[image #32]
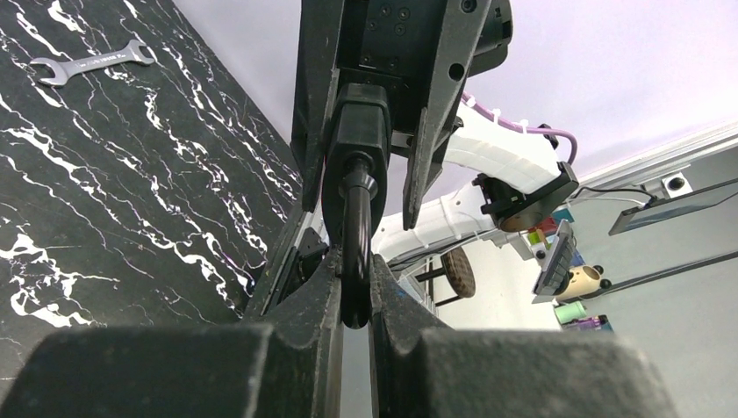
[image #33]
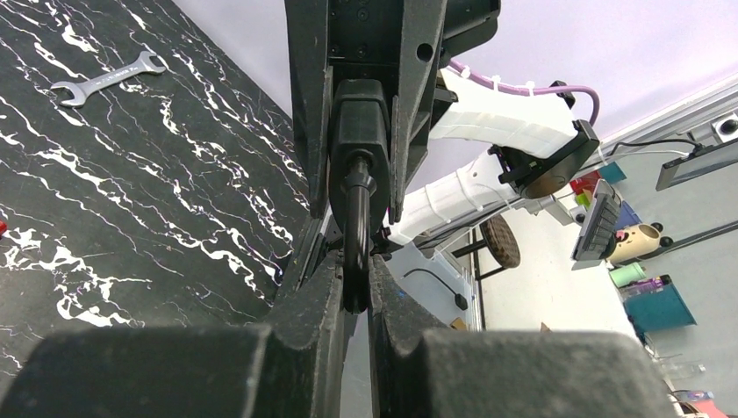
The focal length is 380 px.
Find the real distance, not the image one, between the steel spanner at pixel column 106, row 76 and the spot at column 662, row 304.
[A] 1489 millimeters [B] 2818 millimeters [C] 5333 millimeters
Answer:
B
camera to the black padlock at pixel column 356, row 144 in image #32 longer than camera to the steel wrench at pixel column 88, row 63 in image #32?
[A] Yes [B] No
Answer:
B
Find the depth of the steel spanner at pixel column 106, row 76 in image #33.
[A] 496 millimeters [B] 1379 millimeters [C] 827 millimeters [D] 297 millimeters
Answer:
A
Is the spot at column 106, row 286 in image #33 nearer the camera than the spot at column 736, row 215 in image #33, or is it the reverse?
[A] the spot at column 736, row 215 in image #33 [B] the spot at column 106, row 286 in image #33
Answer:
B
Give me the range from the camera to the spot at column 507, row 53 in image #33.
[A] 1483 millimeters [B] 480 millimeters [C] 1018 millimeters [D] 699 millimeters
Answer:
D
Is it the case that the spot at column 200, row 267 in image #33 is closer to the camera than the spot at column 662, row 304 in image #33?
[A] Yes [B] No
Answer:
A
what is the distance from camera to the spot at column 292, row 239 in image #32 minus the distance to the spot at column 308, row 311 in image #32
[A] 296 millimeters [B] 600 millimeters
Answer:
B
